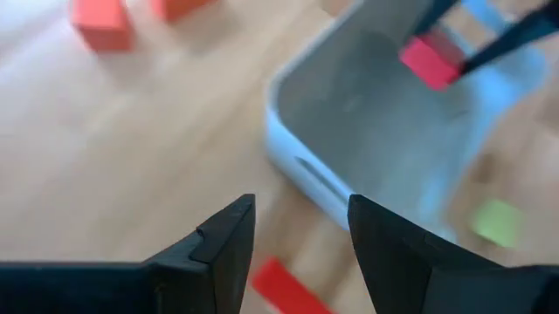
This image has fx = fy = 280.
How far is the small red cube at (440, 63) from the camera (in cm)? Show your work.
Physical span ≈ 3.5 cm
Edge pixels: (413, 38), (456, 78)
Apparent span = √((456 - 413)² + (78 - 38)²) = 59 px
Depth = focal length × physical span / apparent span = 280 × 3.5 / 59 = 16.6 cm
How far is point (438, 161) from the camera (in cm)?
26.6
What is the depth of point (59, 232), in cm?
19.4
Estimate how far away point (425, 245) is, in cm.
6.7
